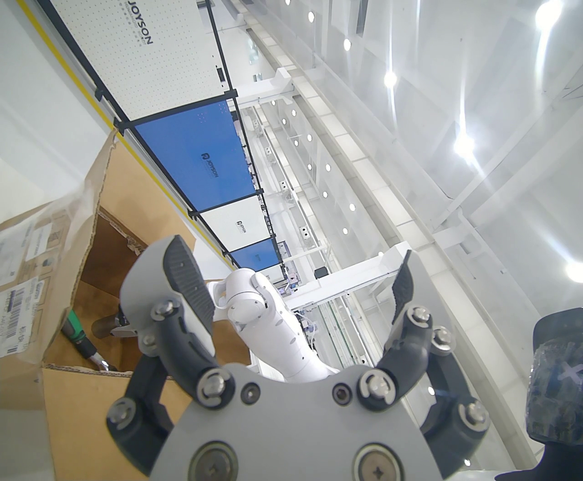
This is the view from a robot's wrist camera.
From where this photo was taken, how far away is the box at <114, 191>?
34 cm
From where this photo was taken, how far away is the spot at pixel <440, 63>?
412 cm
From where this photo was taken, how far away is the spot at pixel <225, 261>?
459 cm
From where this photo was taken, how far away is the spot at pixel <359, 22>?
538 cm
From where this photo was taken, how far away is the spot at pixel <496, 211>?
416 cm
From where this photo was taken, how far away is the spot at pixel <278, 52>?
859 cm
